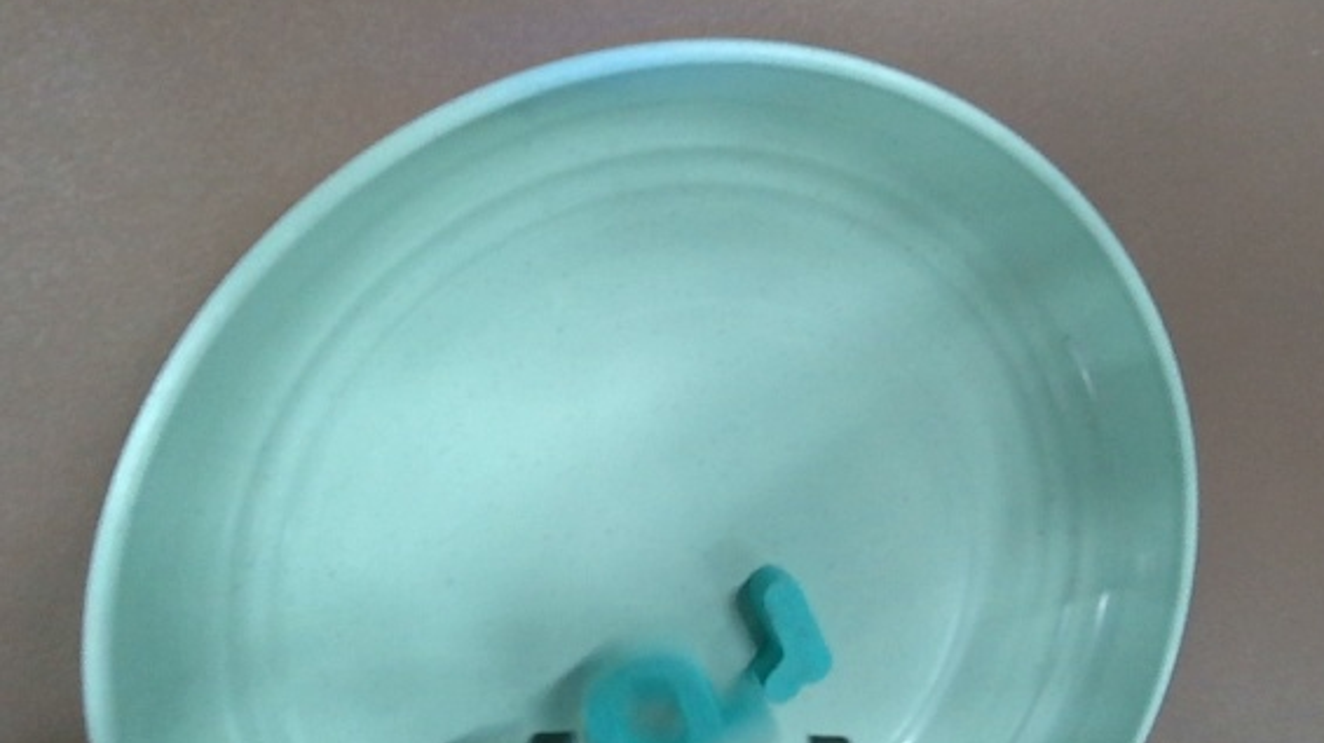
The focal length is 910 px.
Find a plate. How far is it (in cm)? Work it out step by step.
Location: (589, 362)
Endpoints: (99, 529), (1196, 529)
Size in pixels = 1196 − 99 = 1097 px
True size ≈ 19.4 cm
Depth = focal length × true size / size in pixels = 910 × 19.4 / 1097 = 16.1 cm
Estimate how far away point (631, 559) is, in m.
0.17
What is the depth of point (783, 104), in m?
0.15
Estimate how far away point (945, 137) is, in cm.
15.7
